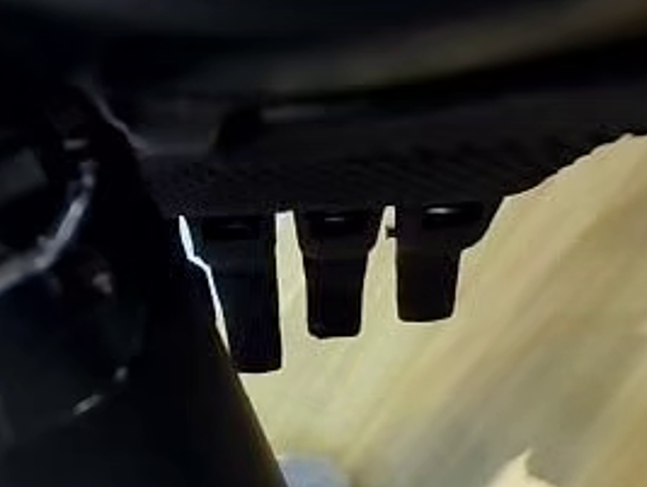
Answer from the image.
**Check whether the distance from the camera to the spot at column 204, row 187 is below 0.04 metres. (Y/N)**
N

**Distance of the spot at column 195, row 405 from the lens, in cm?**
The camera is 6.2 centimetres from the spot at column 195, row 405.

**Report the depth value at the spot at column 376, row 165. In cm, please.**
It's 6.9 centimetres away.

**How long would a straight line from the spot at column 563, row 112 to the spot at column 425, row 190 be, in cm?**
Roughly 1.8 centimetres in a straight line.

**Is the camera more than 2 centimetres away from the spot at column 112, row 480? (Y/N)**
Y

